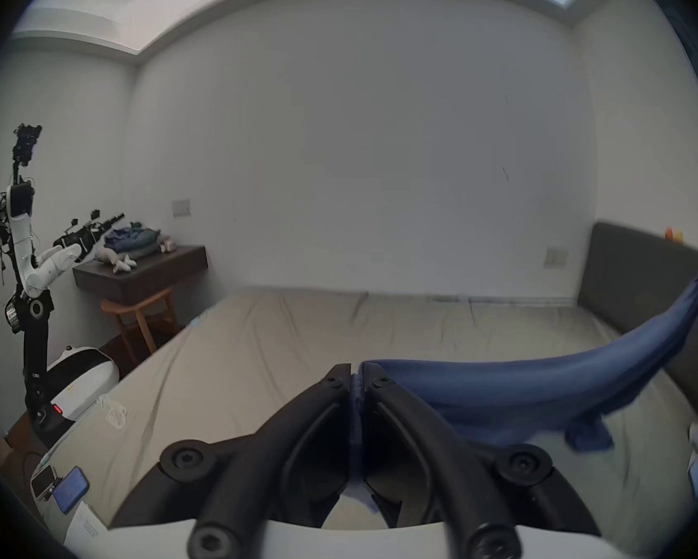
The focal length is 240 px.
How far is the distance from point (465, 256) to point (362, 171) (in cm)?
63.4

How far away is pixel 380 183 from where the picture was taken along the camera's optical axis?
984 millimetres

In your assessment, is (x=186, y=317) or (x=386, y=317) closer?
(x=386, y=317)

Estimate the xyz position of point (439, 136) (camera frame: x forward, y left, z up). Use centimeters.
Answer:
(86.6, -40.2, 63.3)

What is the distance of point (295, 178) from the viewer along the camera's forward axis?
103.2 centimetres

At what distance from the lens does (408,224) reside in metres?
1.03

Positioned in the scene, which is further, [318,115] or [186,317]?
[186,317]

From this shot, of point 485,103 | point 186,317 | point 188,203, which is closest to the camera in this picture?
point 485,103

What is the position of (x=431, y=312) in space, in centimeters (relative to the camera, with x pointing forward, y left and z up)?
(98.3, -35.8, -14.6)

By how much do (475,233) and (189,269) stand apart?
152.4 cm

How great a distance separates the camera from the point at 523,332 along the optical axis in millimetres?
779

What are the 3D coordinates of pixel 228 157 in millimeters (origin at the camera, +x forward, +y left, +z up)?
(1040, 655, 639)

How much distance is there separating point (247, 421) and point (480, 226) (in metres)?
1.16

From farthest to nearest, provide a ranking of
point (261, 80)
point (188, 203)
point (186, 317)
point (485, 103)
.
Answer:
1. point (186, 317)
2. point (188, 203)
3. point (261, 80)
4. point (485, 103)

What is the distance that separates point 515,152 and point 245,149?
1348mm

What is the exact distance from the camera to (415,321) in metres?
0.92

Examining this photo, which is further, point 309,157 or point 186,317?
point 186,317

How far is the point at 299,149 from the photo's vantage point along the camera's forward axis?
3.221ft

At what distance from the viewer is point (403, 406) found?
7.5 cm

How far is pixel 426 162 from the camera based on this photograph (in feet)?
3.01

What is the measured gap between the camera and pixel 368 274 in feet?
3.75

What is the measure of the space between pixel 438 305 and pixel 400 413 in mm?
1049

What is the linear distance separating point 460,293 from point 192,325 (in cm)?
126.2
